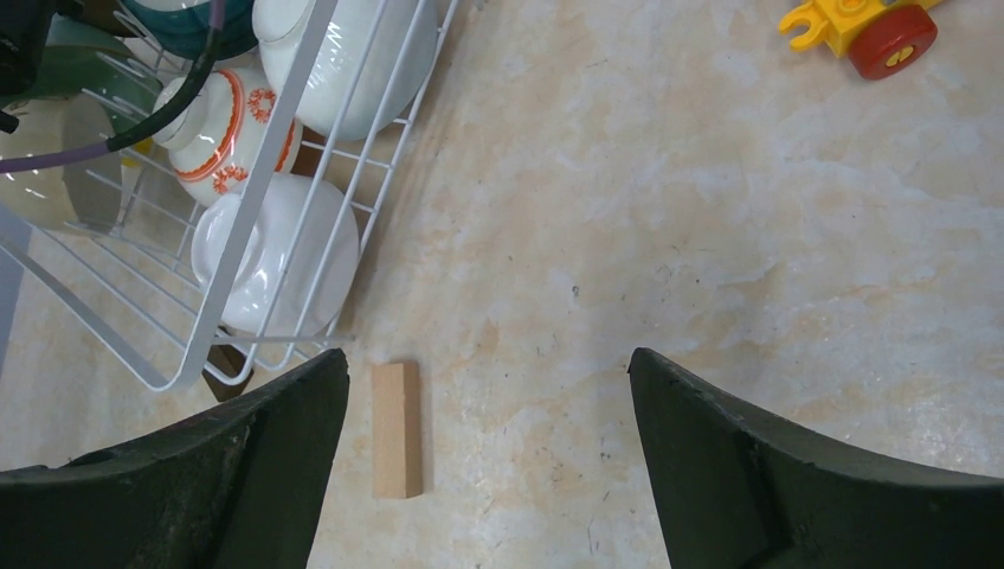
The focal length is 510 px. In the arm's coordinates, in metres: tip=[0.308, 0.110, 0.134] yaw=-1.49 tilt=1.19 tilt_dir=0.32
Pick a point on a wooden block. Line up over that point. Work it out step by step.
Wooden block: pixel (396, 376)
Going straight down, the gripper lands at: (614, 386)
Gap right in the picture ≈ -0.125 m
Gap up in the picture ≈ 0.009 m
Picture right, in the arm's axes = (cos(yaw), sin(yaw)) = (cos(-1.49), sin(-1.49)) = (0.081, -0.997)
Picture up, in the arm's axes = (-sin(yaw), cos(yaw)) = (0.997, 0.081)
Move = gap right · picture right + gap up · picture up = -0.125 · (0.081, -0.997) + 0.009 · (0.997, 0.081) = (-0.001, 0.125) m
Target = tip + move = (0.308, 0.110) + (-0.001, 0.125) = (0.307, 0.235) m
Length of the move = √((-0.001)² + 0.125²) = 0.125 m
Lined up already (within 0.02 m)? 0.125 ≥ 0.02, so no
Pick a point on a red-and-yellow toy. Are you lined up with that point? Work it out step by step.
Red-and-yellow toy: pixel (880, 32)
Going straight down, the gripper lands at: (614, 386)
Gap right in the picture ≈ 0.124 m
Gap up in the picture ≈ 0.130 m
Picture right, in the arm's axes = (cos(yaw), sin(yaw)) = (cos(-1.49), sin(-1.49)) = (0.081, -0.997)
Picture up, in the arm's axes = (-sin(yaw), cos(yaw)) = (0.997, 0.081)
Move = gap right · picture right + gap up · picture up = 0.124 · (0.081, -0.997) + 0.130 · (0.997, 0.081) = (0.140, -0.113) m
Target = tip + move = (0.308, 0.110) + (0.140, -0.113) = (0.448, -0.003) m
Length of the move = √(0.140² + (-0.113)²) = 0.180 m
Lined up (within 0.02 m)? 0.180 ≥ 0.02, so no
